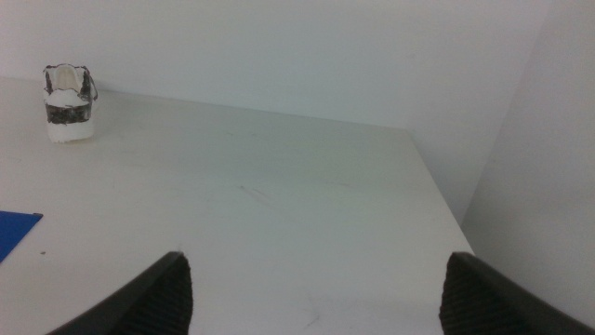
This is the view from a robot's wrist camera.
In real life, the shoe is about 8.5 cm long.
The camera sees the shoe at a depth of 45.8 cm.
